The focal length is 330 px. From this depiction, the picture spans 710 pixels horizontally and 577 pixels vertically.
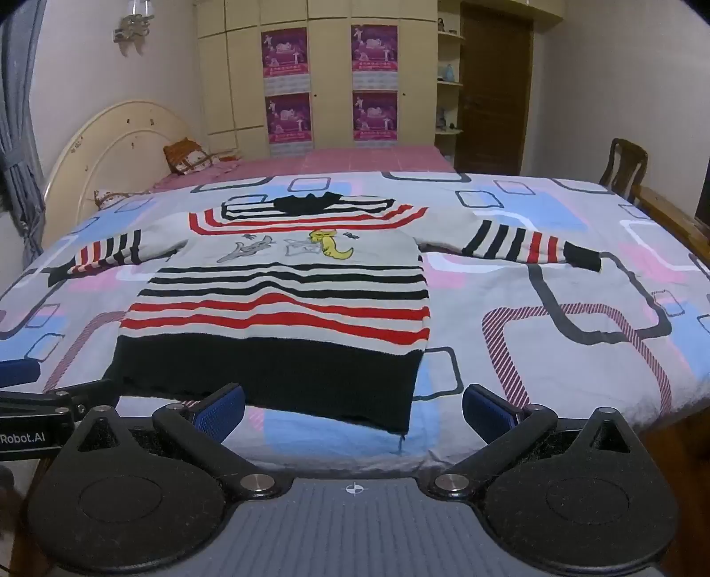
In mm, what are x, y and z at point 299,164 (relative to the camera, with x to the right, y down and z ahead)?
(-356, -896, 1923)

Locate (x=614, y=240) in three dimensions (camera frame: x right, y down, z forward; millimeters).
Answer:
(577, -151, 569)

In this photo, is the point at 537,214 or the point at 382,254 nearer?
the point at 382,254

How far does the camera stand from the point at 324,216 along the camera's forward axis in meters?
0.64

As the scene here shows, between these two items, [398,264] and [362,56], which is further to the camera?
[362,56]

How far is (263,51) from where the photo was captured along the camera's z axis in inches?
82.23

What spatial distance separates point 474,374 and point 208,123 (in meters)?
3.08

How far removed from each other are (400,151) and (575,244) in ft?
6.04

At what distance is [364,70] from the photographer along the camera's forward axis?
2.27 metres

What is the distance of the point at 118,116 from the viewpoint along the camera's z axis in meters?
1.26

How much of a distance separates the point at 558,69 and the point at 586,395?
3519 millimetres

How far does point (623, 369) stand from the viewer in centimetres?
30.3

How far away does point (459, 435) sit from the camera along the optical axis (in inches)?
10.84

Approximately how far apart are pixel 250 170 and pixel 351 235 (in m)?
1.80

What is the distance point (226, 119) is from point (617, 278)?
9.915 ft

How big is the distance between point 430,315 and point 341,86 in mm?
2722

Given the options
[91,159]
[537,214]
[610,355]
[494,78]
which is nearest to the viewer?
[610,355]

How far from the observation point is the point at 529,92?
2637 mm

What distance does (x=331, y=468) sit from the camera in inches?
10.37

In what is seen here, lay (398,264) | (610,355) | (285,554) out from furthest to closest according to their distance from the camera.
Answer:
1. (398,264)
2. (610,355)
3. (285,554)

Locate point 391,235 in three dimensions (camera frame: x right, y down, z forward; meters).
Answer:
(0.060, -0.126, 0.569)

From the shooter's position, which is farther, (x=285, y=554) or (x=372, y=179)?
(x=372, y=179)

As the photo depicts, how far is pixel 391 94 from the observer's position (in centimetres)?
241.0
